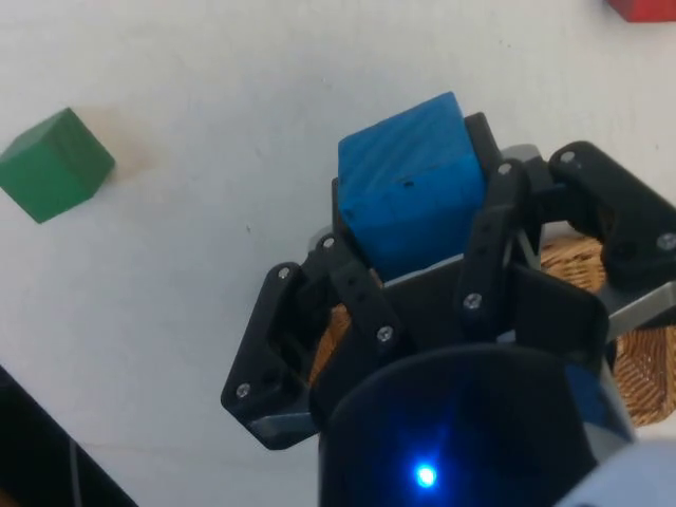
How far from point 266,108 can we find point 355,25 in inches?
3.21

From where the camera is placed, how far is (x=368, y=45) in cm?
41.0

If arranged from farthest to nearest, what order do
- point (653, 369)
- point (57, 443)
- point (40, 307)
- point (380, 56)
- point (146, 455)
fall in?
point (57, 443) > point (146, 455) > point (40, 307) > point (653, 369) > point (380, 56)

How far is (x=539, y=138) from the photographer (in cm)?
44.5

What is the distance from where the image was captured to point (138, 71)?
427mm

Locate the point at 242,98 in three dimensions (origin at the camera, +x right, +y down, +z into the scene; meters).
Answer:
(-0.066, -0.112, 0.436)

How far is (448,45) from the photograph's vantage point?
1.337 ft

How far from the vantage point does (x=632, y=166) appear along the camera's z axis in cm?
45.5

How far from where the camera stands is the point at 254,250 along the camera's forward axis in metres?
0.517

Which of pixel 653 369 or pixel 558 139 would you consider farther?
pixel 653 369

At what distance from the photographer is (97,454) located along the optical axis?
0.701m

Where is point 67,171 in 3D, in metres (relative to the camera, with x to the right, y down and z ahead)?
(-0.177, -0.060, 0.420)

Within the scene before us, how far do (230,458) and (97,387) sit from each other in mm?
162

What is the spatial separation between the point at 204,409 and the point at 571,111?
0.436 meters

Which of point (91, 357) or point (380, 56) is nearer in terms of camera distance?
point (380, 56)

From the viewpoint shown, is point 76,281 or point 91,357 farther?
point 91,357

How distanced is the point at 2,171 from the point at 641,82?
1.369ft

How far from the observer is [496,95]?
1.399 ft

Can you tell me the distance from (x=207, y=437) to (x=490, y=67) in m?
0.466

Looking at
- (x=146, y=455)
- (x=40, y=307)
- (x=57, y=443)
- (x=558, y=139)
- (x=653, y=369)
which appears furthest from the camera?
(x=57, y=443)

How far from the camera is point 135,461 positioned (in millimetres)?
706

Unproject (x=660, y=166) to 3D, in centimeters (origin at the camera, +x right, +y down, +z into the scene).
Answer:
(22.4, -6.9, 45.4)

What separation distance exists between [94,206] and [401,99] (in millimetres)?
248
